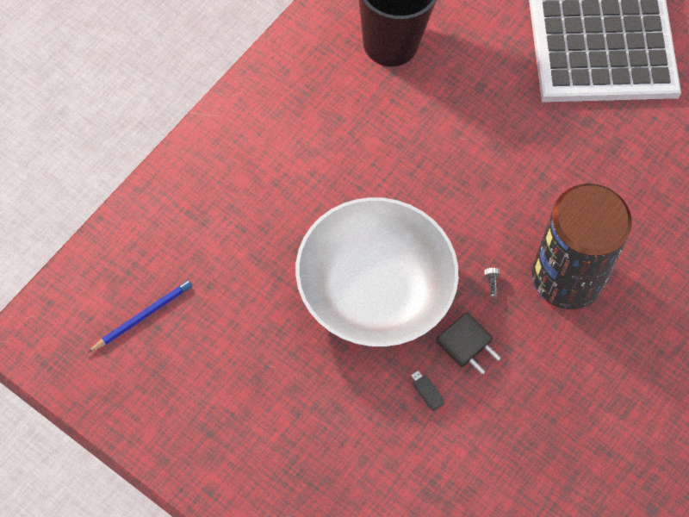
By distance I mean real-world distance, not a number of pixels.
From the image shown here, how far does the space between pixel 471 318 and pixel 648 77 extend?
301 mm

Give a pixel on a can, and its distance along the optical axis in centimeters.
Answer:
[580, 246], 134.0 centimeters

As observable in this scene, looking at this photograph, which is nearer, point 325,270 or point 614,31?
point 325,270

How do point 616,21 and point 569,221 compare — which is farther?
point 616,21

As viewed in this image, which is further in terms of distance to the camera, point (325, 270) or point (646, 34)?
point (646, 34)

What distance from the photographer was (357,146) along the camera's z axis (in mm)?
1506

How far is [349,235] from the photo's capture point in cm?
145.3

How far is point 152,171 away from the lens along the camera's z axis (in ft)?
4.874

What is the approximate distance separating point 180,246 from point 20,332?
0.519 ft

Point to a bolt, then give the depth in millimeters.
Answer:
(492, 277), 1448 millimeters

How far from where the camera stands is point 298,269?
140.9 cm

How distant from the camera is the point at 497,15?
1.573 meters

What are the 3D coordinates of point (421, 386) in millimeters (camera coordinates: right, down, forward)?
(66, 109, 1404)

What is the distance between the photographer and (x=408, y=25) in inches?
57.63

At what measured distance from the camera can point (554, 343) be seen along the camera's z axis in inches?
56.48

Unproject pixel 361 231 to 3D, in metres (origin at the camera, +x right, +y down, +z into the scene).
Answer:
(0.015, -0.024, 1.455)

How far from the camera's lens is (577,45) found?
1.543m

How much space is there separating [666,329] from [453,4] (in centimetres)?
37.8

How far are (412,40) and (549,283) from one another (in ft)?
0.861
